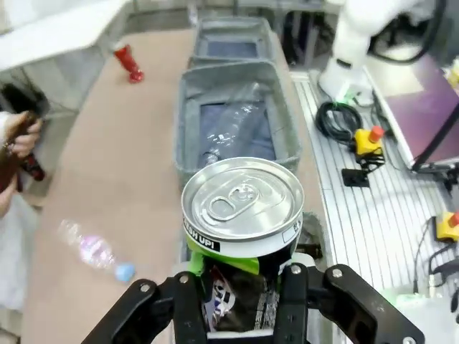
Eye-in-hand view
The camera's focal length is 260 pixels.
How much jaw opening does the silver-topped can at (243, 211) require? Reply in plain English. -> Probably around 53 millimetres.
